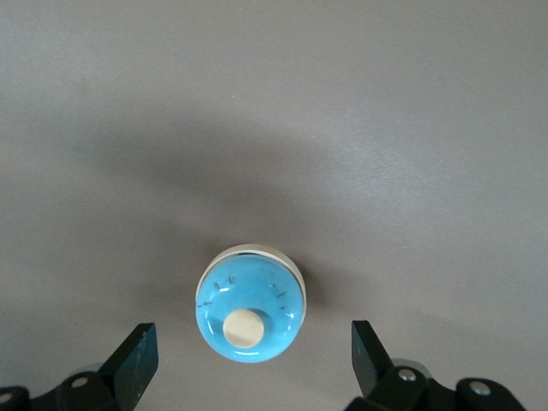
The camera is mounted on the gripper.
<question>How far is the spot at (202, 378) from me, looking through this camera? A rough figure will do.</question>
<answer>approx. 0.21 metres</answer>
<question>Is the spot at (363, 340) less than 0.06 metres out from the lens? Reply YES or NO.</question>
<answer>NO</answer>
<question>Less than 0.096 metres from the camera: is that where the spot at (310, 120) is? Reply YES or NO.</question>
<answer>NO</answer>
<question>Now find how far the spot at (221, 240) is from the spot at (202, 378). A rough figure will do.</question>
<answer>approx. 0.09 metres</answer>
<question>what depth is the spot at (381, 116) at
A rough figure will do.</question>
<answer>approx. 0.18 metres</answer>
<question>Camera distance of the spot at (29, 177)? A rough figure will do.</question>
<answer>approx. 0.19 metres</answer>
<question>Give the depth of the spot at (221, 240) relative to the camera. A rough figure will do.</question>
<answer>approx. 0.19 metres</answer>
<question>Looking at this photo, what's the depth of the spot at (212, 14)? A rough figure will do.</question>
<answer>approx. 0.18 metres</answer>
